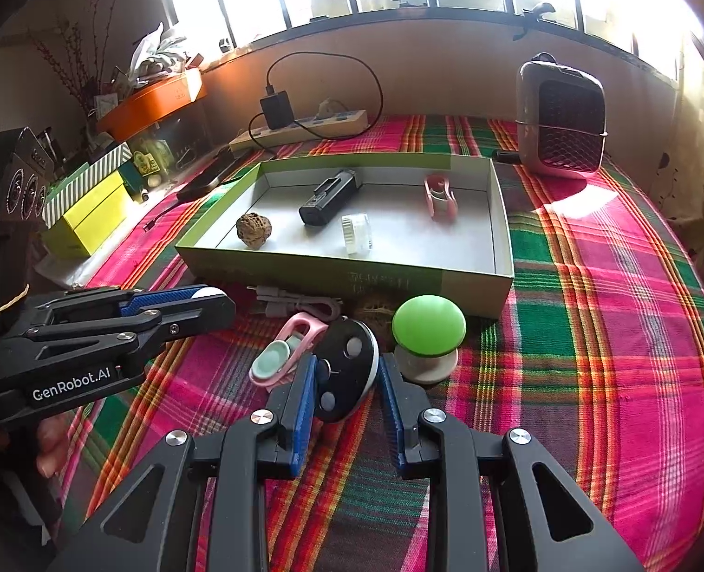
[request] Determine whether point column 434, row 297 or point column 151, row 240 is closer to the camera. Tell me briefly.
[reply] point column 434, row 297
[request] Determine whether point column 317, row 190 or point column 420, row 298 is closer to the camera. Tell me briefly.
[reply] point column 420, row 298
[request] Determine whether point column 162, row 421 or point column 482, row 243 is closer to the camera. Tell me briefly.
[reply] point column 162, row 421
